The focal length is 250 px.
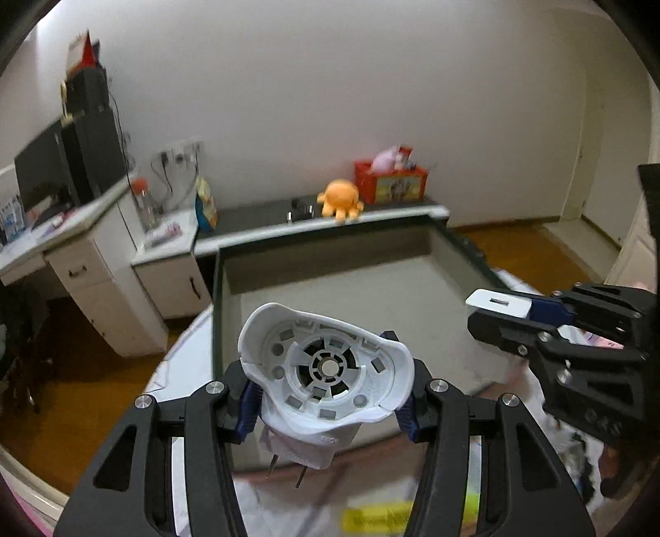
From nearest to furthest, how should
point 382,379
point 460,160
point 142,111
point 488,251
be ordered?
point 382,379 → point 142,111 → point 460,160 → point 488,251

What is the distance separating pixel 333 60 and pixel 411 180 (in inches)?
27.86

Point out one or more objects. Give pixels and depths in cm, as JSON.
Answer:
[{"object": "large grey box", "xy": [342, 285], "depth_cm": 29.8}, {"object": "charger", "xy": [499, 304], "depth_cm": 11.5}]

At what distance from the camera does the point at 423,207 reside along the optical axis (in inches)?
45.07

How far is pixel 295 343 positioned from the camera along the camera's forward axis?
91mm

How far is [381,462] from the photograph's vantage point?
150mm

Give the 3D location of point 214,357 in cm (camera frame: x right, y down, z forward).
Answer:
(-8.1, 6.3, 16.8)

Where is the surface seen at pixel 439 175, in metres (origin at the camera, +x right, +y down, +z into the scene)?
(0.729, -0.607, 1.399)

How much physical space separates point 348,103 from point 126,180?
1.102m

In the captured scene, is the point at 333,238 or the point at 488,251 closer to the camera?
the point at 333,238

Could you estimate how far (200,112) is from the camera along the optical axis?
2.886 ft

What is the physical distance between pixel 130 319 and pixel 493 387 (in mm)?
1163

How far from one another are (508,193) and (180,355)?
229.2 cm

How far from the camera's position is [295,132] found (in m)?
1.068

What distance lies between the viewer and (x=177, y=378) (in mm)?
204

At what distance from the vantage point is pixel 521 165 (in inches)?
57.97

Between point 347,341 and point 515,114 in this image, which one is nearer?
point 347,341

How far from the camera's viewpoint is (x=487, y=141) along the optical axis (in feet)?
4.265
